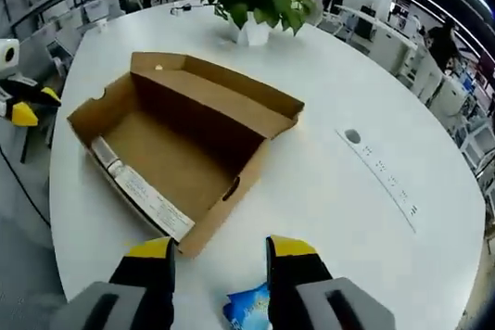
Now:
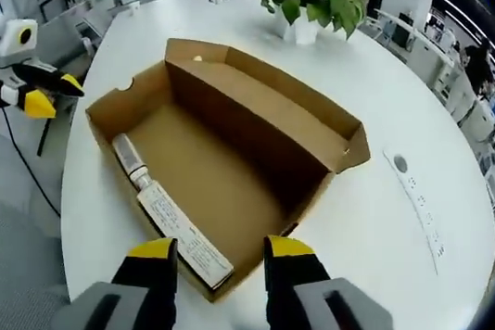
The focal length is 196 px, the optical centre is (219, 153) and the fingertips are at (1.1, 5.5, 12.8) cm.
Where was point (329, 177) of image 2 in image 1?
[265, 142]
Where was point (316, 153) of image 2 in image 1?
[254, 127]
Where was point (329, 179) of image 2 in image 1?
[265, 144]
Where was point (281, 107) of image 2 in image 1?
[230, 99]
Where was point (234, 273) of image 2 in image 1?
[194, 226]
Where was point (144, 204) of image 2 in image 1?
[120, 184]
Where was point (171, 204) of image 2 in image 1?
[141, 180]
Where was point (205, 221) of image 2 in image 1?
[169, 190]
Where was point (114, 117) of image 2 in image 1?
[91, 121]
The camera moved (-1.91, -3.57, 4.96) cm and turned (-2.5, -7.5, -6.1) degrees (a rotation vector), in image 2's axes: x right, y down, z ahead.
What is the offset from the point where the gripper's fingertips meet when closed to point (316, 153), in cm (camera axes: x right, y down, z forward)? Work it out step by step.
Match in image 1: (254, 127)
Lens distortion: too large to triangulate
Depth by eye ≈ 17.7 cm
Right of the camera ≈ 9.6 cm
Down from the camera ≈ 0.0 cm
Offset = (right, down, depth) − fingertips = (9.6, 0.0, 17.7) − (1.1, 5.5, 12.8) = (8.5, -5.5, 4.9) cm
Between the fingers? no
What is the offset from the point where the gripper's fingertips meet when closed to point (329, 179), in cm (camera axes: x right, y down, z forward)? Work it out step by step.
Match in image 1: (265, 144)
Lens distortion: too large to triangulate
Depth by eye ≈ 15.4 cm
Right of the camera ≈ 9.8 cm
Down from the camera ≈ 2.3 cm
Offset = (right, down, depth) − fingertips = (9.8, 2.3, 15.4) − (1.1, 5.5, 12.8) = (8.7, -3.2, 2.6) cm
Between the fingers? no
